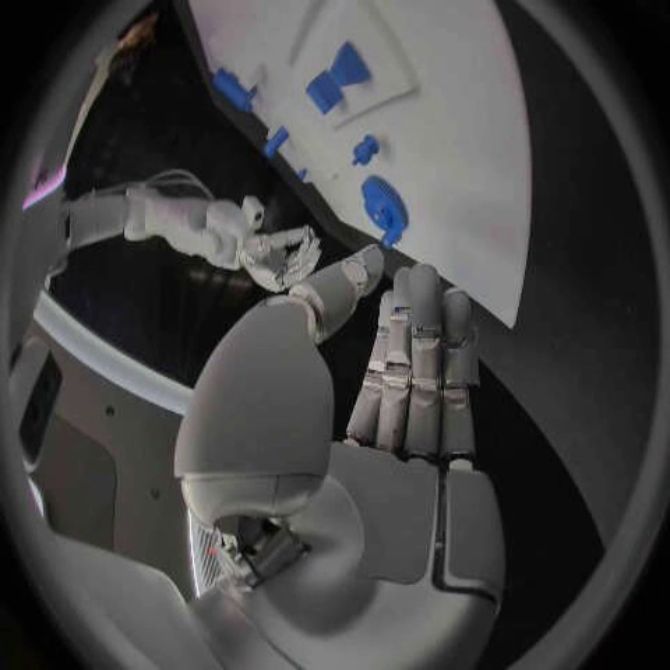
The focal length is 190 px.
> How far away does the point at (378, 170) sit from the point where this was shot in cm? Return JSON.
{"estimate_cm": 14}
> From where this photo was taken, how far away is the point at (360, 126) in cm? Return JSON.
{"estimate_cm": 11}
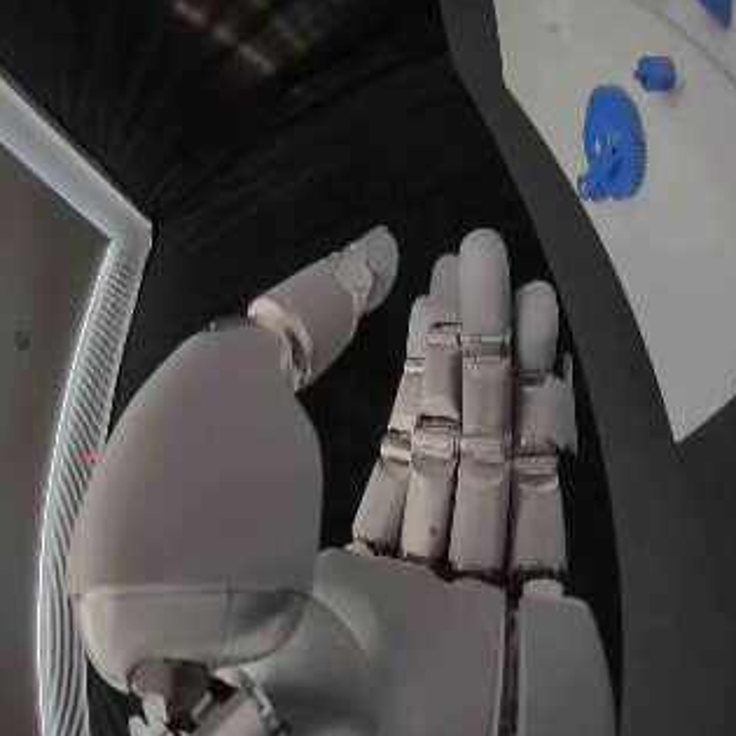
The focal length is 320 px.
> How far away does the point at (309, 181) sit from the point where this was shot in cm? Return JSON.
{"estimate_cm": 102}
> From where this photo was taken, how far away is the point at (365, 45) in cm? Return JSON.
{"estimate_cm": 92}
